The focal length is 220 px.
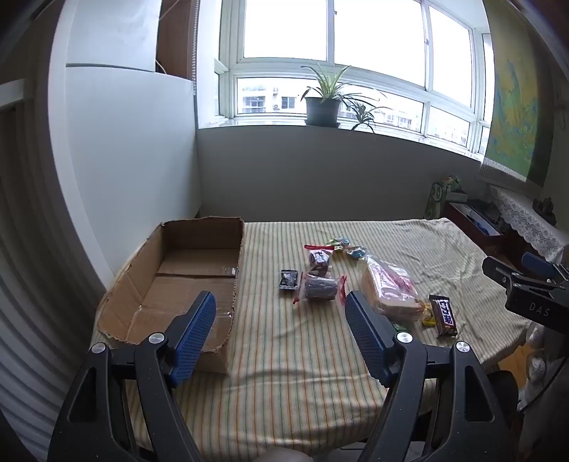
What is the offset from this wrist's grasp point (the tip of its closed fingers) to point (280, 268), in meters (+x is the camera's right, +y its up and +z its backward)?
(0.000, -0.021, -0.243)

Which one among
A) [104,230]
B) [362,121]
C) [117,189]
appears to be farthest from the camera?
[362,121]

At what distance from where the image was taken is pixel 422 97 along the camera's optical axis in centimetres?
126.3

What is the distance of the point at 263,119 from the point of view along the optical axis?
4.394 ft

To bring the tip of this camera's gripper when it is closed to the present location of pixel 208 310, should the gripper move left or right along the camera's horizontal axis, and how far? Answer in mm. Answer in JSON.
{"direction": "left", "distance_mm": 35}

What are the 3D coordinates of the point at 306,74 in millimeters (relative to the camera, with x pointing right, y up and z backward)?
(182, 1129, -1219)

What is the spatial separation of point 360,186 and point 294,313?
2.507 ft

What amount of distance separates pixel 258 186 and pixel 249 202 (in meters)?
0.08

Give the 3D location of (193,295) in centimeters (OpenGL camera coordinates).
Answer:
(-13.3, -9.1, -30.8)

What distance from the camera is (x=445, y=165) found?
84.6 centimetres

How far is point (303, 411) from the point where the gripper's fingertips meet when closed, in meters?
0.16

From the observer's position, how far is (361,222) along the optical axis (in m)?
0.51

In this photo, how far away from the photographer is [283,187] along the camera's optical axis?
0.89 metres

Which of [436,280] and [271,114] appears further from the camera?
[271,114]

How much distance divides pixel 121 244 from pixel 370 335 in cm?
43.1

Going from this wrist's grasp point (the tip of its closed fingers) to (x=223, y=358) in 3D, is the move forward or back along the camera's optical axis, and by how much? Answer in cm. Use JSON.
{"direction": "forward", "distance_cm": 5.6}

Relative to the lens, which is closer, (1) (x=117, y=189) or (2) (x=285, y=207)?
(1) (x=117, y=189)

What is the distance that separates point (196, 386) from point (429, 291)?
382mm

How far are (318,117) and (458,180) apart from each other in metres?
0.77

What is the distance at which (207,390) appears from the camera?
188 mm

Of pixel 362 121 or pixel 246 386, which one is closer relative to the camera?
pixel 246 386

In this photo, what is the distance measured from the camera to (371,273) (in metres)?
0.30

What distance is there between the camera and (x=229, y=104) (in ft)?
4.22

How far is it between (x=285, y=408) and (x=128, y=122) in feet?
1.76

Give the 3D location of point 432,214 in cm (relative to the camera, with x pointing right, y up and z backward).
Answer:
(79.0, 10.9, -93.3)

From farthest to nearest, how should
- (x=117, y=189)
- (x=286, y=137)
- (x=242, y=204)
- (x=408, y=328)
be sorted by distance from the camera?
(x=242, y=204) → (x=286, y=137) → (x=117, y=189) → (x=408, y=328)

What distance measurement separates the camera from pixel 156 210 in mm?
489
